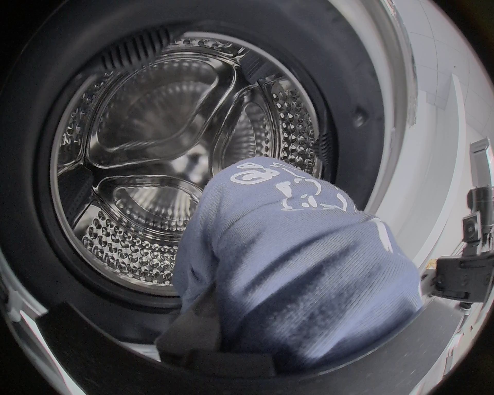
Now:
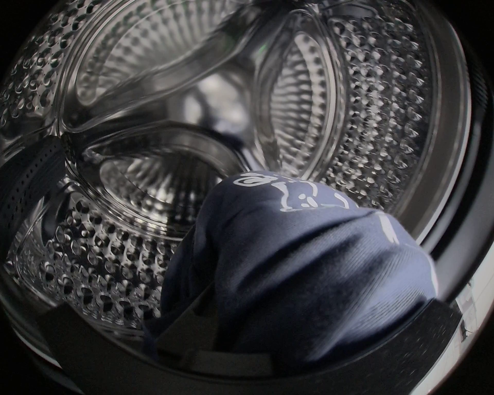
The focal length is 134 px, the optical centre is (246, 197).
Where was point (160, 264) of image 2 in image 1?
[156, 257]
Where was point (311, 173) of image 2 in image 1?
hidden
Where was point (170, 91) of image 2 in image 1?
[165, 155]
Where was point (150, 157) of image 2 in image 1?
[149, 188]
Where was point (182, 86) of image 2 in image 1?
[172, 153]
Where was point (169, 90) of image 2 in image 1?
[165, 155]
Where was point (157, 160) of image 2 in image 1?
[154, 190]
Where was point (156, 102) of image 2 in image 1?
[157, 160]
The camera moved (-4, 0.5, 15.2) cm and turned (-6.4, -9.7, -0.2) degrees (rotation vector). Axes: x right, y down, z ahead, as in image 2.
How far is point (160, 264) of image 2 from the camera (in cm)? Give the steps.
Match in image 1: (156, 257)
Lens distortion: too large to triangulate
Estimated depth ≈ 19.3 cm
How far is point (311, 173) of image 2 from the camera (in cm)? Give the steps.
Match in image 1: hidden, so can't triangulate
Estimated depth ≈ 27.4 cm
